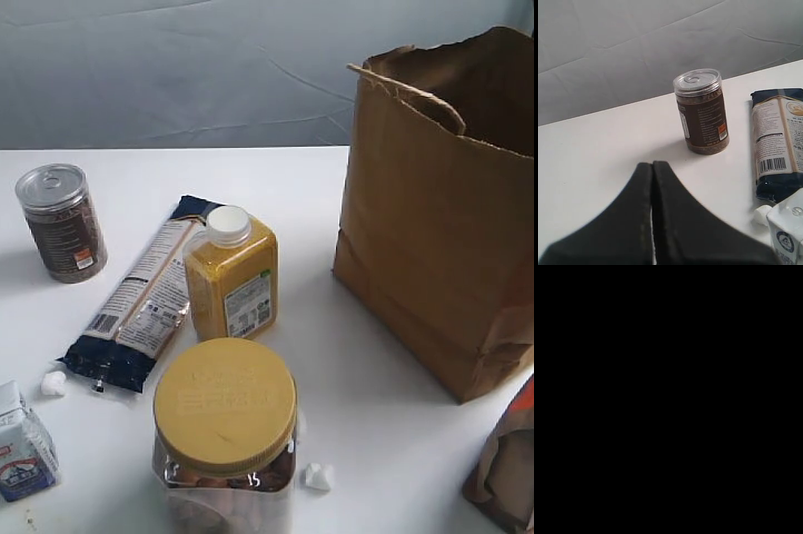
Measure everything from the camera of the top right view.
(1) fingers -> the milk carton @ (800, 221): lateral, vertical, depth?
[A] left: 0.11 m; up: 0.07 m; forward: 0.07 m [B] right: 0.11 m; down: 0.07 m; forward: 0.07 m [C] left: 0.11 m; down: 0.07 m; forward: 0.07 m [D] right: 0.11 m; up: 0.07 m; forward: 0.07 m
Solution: [B] right: 0.11 m; down: 0.07 m; forward: 0.07 m
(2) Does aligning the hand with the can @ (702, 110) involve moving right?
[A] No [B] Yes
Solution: [B] Yes
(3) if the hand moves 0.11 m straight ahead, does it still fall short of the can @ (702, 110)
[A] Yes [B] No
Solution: [A] Yes
